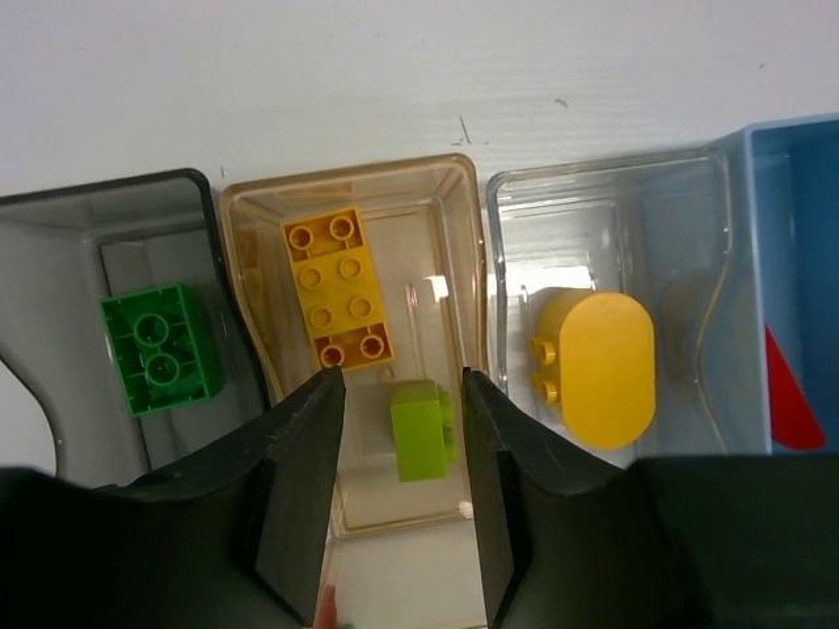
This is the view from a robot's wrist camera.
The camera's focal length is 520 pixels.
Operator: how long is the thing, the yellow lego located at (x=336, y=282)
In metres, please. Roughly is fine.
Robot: 0.06 meters
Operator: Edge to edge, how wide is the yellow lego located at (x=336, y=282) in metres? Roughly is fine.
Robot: 0.03 meters
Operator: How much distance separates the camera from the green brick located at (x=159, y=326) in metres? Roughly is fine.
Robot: 0.20 meters
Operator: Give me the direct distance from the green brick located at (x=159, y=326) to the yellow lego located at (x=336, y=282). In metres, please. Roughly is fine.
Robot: 0.07 meters
